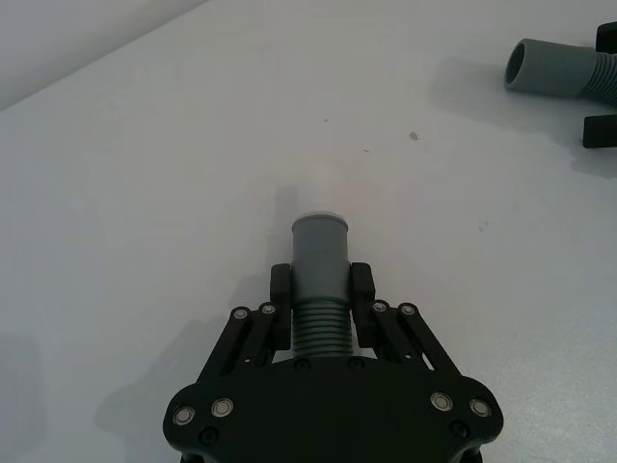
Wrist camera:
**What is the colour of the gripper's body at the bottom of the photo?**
The gripper's body is black.

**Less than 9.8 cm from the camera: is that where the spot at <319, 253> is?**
Nope.

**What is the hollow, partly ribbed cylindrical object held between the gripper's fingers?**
It is a short length of pipe.

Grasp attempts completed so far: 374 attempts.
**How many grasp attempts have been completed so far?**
374 attempts

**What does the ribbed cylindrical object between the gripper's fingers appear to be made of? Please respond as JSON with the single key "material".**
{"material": "plastic"}

